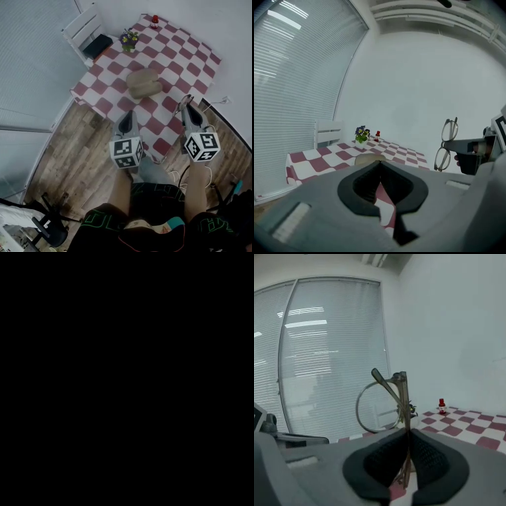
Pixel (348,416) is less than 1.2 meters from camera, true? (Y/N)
Y
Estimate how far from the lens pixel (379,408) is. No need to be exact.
0.95 meters
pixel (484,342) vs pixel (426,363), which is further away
Pixel (426,363)
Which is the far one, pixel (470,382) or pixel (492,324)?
Pixel (470,382)
